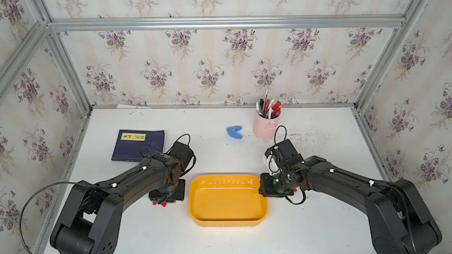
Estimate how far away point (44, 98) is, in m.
0.973
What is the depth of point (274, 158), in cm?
78.2
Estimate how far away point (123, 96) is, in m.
1.225
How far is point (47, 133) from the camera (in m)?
0.998
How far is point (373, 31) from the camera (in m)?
1.019
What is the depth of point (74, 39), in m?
1.020
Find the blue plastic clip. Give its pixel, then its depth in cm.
(233, 131), 112.6 cm
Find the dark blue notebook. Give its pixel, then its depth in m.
(131, 145), 1.079 m
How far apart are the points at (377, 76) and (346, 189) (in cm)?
76.3
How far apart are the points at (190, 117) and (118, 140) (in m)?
0.308
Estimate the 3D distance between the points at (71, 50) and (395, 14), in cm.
114.4
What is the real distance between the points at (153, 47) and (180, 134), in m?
0.342
